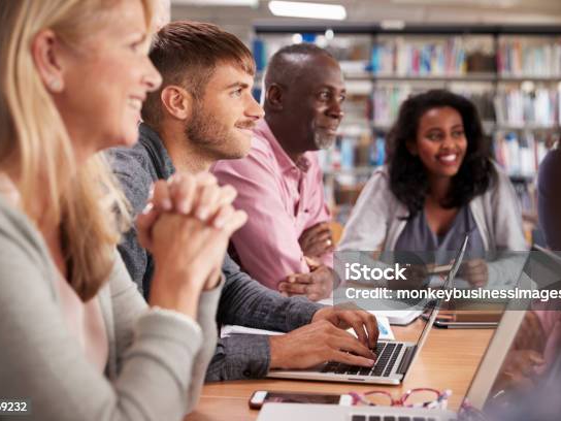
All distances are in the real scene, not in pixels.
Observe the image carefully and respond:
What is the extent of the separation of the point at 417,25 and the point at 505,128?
4.01 ft

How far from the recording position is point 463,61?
621 centimetres

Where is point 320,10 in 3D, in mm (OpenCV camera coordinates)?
(346, -1737, 6092)

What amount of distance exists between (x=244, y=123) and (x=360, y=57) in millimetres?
4827

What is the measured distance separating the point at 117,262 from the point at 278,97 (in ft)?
5.46

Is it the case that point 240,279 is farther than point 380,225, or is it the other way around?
point 380,225

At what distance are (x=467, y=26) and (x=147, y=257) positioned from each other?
18.2 feet

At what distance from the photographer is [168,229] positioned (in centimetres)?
86

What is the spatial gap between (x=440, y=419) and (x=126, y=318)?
48cm

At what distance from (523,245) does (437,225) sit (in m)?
0.32

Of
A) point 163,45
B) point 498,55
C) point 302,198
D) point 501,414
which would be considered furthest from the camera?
point 498,55

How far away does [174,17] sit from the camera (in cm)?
687

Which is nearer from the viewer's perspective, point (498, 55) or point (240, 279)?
point (240, 279)

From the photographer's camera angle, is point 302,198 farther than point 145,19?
Yes

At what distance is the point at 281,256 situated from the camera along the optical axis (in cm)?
212

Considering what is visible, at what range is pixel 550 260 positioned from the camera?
95 cm

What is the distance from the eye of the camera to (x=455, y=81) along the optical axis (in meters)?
6.35

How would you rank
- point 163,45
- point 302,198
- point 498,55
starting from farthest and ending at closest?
1. point 498,55
2. point 302,198
3. point 163,45

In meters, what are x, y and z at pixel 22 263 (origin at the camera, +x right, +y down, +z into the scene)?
(-0.27, 0.05, 0.72)

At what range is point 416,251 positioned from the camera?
2.60 m

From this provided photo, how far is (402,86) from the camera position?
20.7 feet

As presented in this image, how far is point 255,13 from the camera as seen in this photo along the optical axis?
6561mm

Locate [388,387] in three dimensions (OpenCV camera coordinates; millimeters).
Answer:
(193, 317, 1253)
